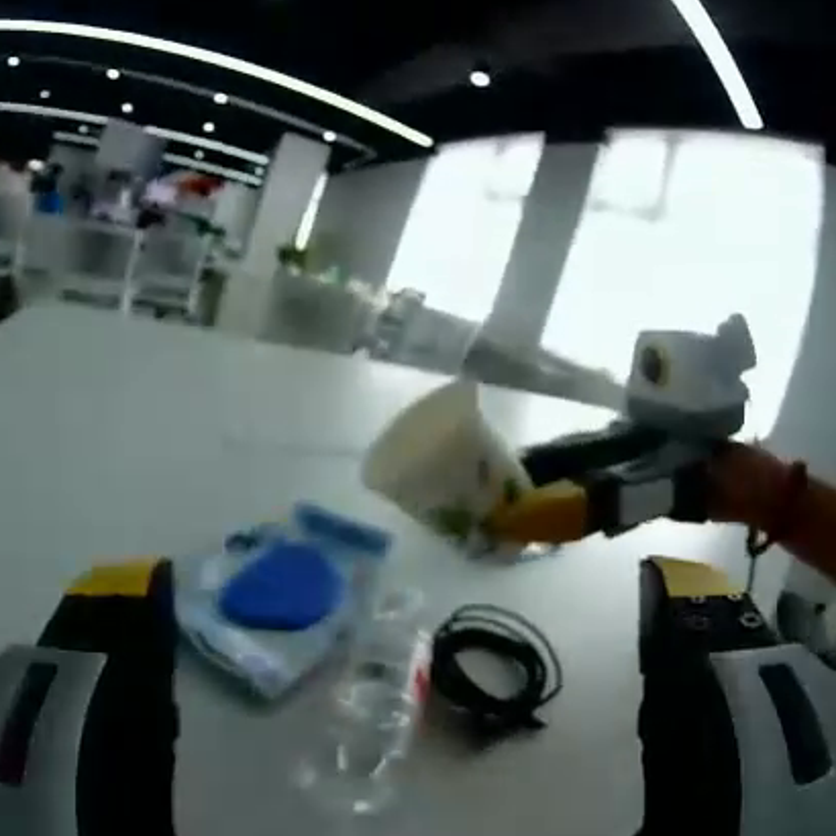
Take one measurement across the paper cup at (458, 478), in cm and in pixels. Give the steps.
Physical span ≈ 5.4 cm
Edges: (427, 525), (492, 428)
Apparent span = sqrt((492 - 427)^2 + (525 - 428)^2) = 117 px
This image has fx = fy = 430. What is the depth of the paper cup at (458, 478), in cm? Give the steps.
Depth = focal length * physical span / apparent span = 430 * 5.4 / 117 = 19.8 cm
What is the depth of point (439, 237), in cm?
405.8
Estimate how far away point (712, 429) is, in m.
0.20
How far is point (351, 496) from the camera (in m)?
0.49
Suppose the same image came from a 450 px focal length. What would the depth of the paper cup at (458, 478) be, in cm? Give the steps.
Depth = focal length * physical span / apparent span = 450 * 5.4 / 117 = 20.8 cm
